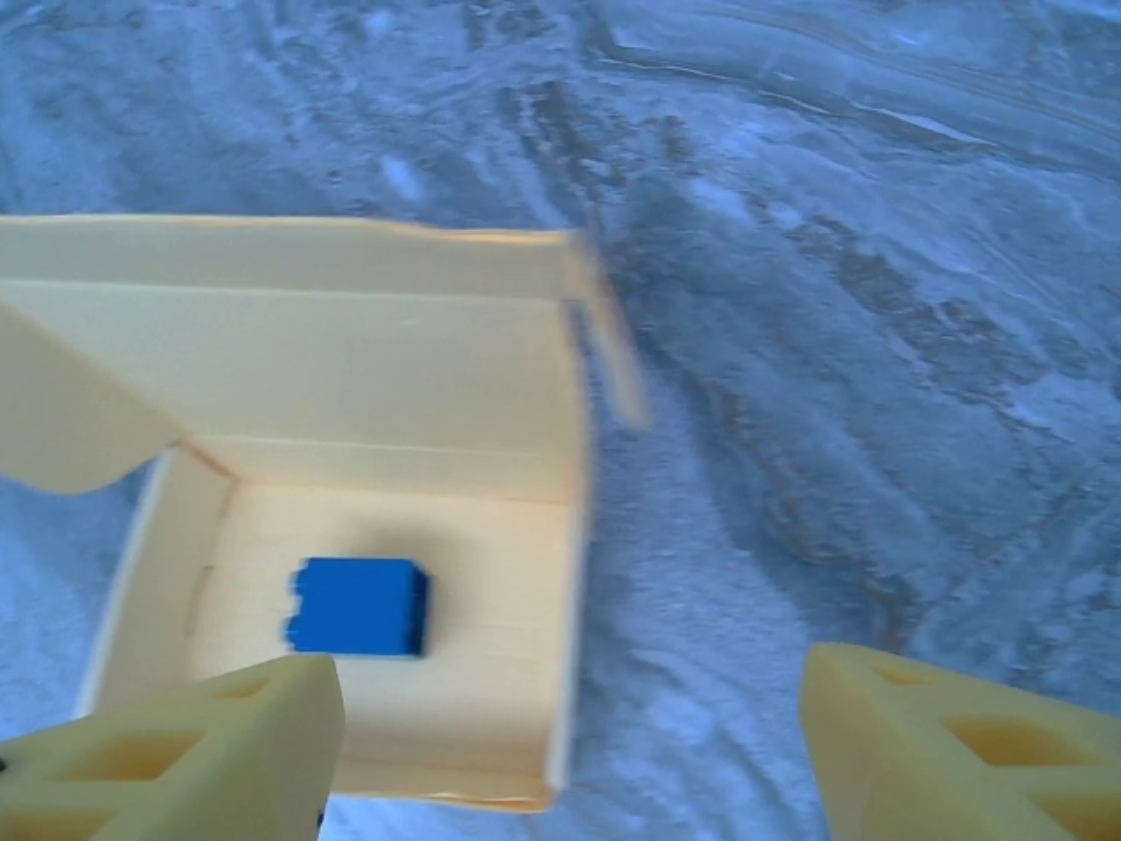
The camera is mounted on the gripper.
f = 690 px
Operator: Which side of the small blue block seen at column 363, row 605 do I nudge, right or left, so it ends up closer to the middle of the image?
Robot: left
Operator: After exchanging the two side halves of this picture, would the left half contain the small blue block seen at column 363, row 605?
Robot: no
Operator: If you stood opposite the camera facing the lens, which side is the box seen at column 344, row 386 on, left or right?
Robot: right
